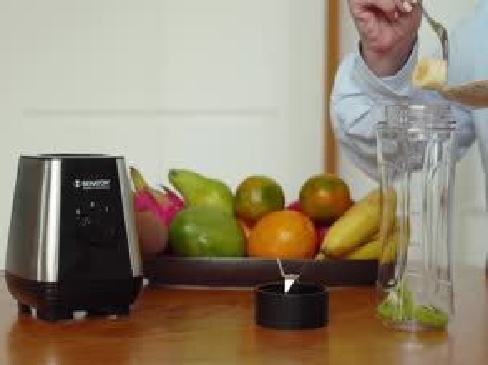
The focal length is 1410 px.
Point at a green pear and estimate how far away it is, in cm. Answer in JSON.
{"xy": [203, 191], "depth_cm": 167.9}
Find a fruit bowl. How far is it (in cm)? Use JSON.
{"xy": [254, 271], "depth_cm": 158.0}
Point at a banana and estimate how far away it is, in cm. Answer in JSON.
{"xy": [359, 224], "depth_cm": 159.2}
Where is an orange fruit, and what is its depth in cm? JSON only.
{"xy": [283, 236], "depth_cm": 158.3}
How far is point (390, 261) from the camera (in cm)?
142.7
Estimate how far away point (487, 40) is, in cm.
192.5
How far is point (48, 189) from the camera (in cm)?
141.4
